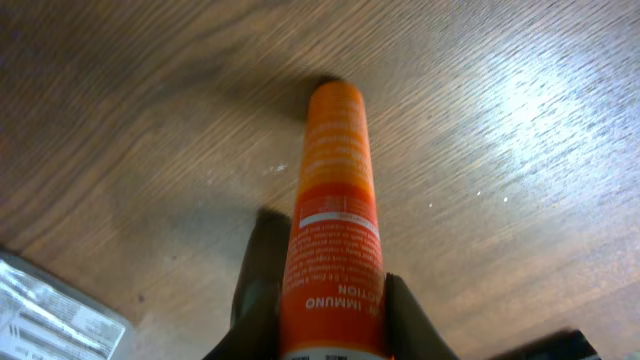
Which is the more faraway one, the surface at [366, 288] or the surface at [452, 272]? surface at [452, 272]
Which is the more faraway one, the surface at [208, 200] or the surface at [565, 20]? surface at [208, 200]
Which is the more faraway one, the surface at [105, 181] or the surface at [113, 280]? surface at [113, 280]
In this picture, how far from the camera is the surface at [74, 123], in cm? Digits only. 17.1
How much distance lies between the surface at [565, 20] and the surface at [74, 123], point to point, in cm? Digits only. 24.9
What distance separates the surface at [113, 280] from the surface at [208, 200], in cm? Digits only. 10.5
